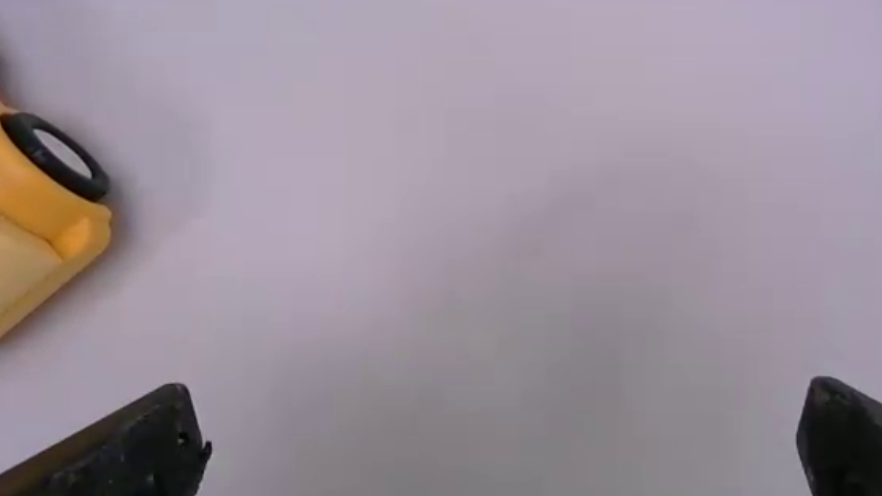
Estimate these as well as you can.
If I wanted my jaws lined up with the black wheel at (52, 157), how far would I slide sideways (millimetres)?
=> Left 102 mm
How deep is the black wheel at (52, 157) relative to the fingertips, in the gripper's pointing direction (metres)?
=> Approx. 0.058 m
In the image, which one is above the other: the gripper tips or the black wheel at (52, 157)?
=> The black wheel at (52, 157)
